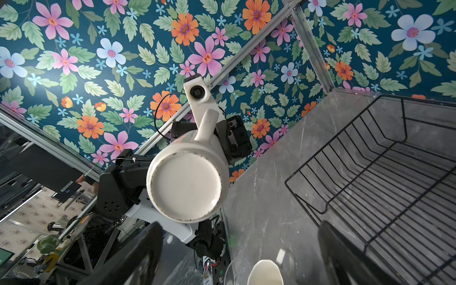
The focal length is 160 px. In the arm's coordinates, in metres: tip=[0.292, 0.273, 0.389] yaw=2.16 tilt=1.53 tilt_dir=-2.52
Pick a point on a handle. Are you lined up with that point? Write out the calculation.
Handle: pixel (203, 137)
Spot straight below the gripper: below the picture
Offset right in the picture ≈ -0.022 m
Offset up in the picture ≈ 0.088 m
Picture right, in the arm's axes = (cos(yaw), sin(yaw)) = (cos(2.16), sin(2.16)) = (-0.556, 0.831)
Picture up, in the arm's axes = (-sin(yaw), cos(yaw)) = (-0.831, -0.556)
Move = offset right × picture right + offset up × picture up = -0.022 × (-0.556, 0.831) + 0.088 × (-0.831, -0.556) = (-0.061, -0.067) m
Target = tip + move = (0.292, 0.273) + (-0.061, -0.067) = (0.231, 0.206) m
Length of the move = √((-0.061)² + (-0.067)²) = 0.091 m
Lined up (within 0.02 m)? 0.091 ≥ 0.02, so no
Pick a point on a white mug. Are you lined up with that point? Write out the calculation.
White mug: pixel (266, 274)
Spot straight below the gripper: below the picture
Offset right in the picture ≈ -0.134 m
Offset up in the picture ≈ 0.105 m
Picture right, in the arm's axes = (cos(yaw), sin(yaw)) = (cos(2.16), sin(2.16)) = (-0.556, 0.831)
Picture up, in the arm's axes = (-sin(yaw), cos(yaw)) = (-0.831, -0.556)
Move = offset right × picture right + offset up × picture up = -0.134 × (-0.556, 0.831) + 0.105 × (-0.831, -0.556) = (-0.013, -0.170) m
Target = tip + move = (0.292, 0.273) + (-0.013, -0.170) = (0.279, 0.103) m
Length of the move = √((-0.013)² + (-0.170)²) = 0.170 m
Lined up (within 0.02 m)? 0.170 ≥ 0.02, so no
